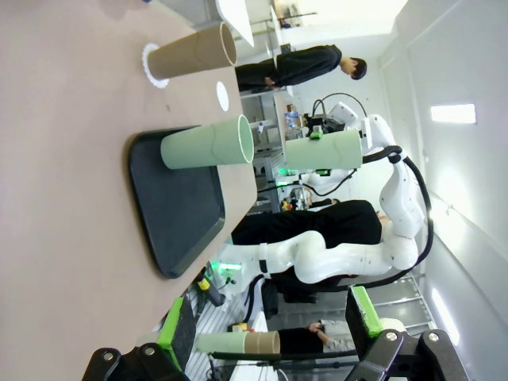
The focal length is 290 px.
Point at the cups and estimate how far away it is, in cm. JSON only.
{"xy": [208, 144], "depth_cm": 48.1}
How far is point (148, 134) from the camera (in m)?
0.47
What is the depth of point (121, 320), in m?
0.36
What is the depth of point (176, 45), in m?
0.47
